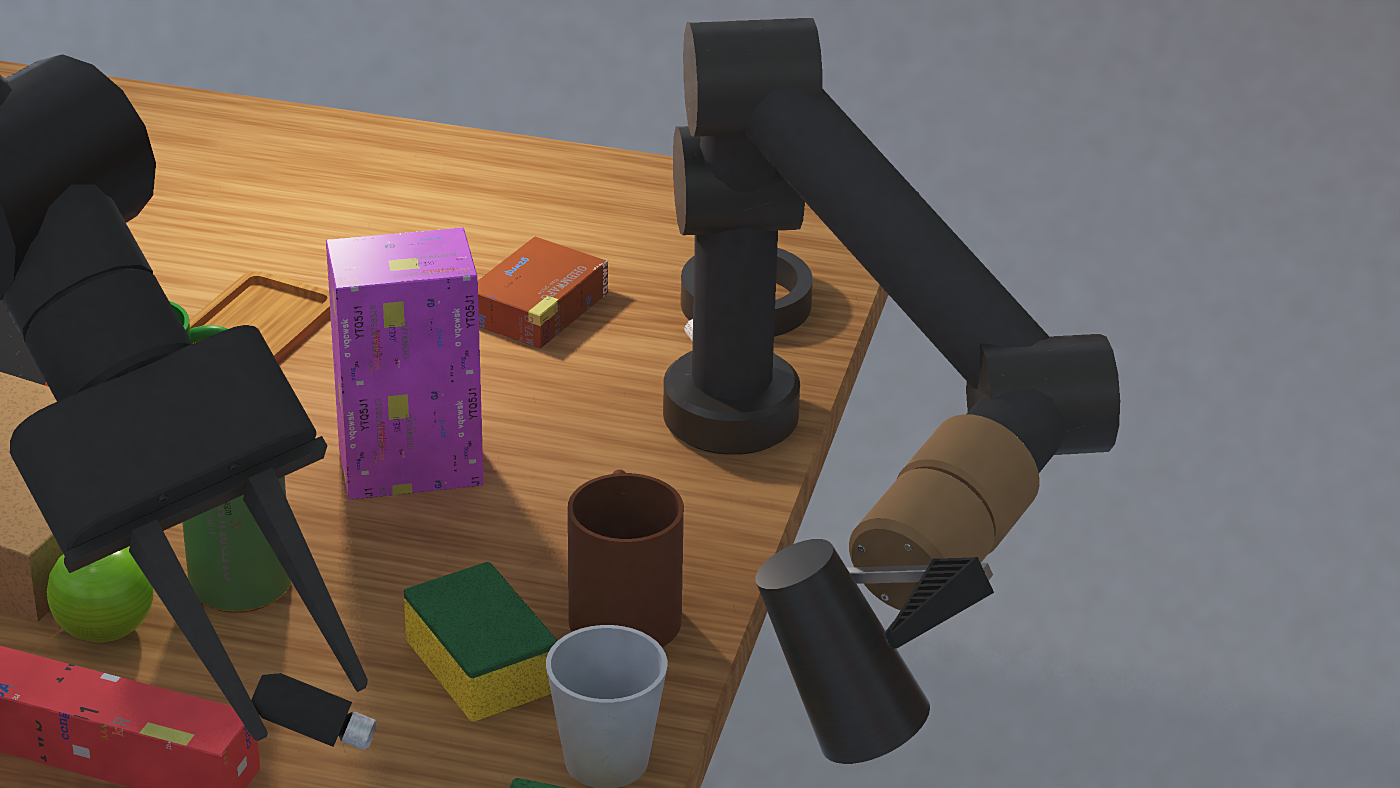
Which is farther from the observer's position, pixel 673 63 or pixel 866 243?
pixel 673 63

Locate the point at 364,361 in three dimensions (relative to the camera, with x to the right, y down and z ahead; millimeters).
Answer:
(-219, -21, 1853)

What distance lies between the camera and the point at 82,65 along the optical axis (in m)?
1.29

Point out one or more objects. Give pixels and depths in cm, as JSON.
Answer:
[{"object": "box", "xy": [406, 362], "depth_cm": 186.1}]

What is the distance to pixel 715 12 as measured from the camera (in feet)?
15.14

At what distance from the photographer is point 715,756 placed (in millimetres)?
3108

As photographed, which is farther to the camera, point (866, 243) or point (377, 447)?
point (377, 447)

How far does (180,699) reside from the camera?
65.72 inches

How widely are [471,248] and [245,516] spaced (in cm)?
47.3

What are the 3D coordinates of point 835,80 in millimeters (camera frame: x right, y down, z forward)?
(211, -488, 4426)

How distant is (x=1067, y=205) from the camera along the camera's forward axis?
4.12m

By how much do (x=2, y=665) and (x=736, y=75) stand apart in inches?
22.47

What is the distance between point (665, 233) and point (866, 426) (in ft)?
4.79

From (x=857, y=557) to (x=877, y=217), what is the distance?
23.0 cm

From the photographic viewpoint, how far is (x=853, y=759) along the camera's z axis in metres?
1.58

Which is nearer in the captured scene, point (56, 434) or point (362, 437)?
point (56, 434)

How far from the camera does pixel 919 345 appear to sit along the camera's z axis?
380.1cm

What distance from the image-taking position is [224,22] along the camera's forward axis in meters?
4.55
